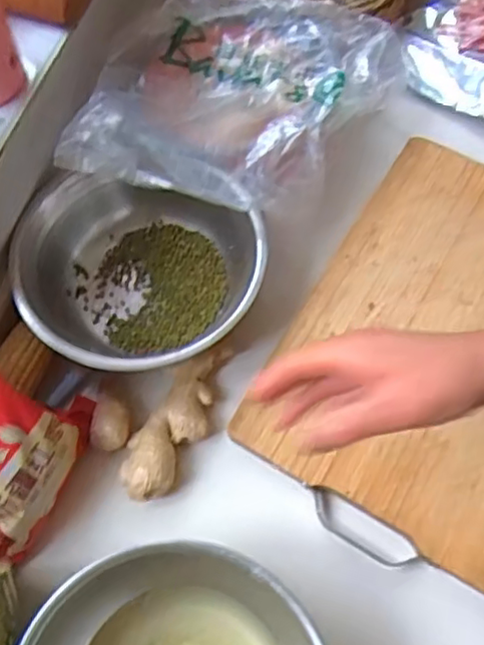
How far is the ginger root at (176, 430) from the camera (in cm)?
56.7
